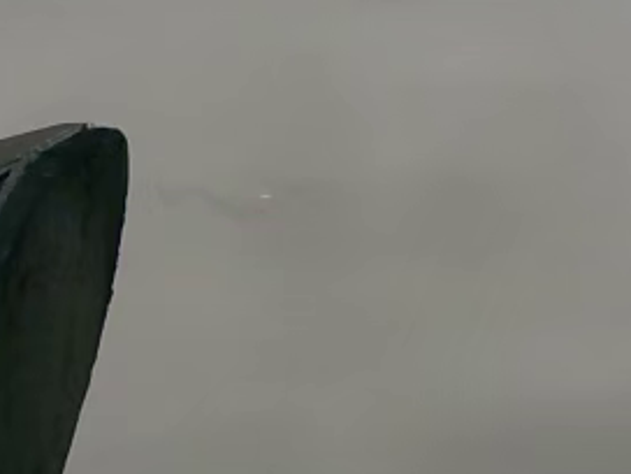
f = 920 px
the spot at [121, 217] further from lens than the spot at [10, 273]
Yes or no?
Yes.
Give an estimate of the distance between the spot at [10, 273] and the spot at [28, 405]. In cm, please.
1.1 centimetres.
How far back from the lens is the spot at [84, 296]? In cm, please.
8.7 centimetres.
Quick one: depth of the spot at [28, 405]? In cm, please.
7.3 centimetres.
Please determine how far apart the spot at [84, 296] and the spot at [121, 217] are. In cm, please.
1.8 centimetres.
